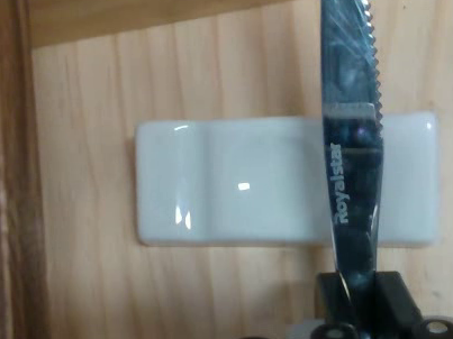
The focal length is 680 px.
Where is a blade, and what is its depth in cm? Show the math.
Location: (351, 85)
Edges: (325, 146), (382, 144)
Span in the image = sqrt((382 - 325)^2 + (146 - 144)^2) = 57 px
Real span ≈ 1.6 cm
Distance from the camera = focal length * real span / span in the image = 680 * 1.6 / 57 = 19.1 cm
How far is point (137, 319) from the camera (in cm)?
25.0
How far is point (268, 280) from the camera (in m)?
0.243
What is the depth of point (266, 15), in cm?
25.4
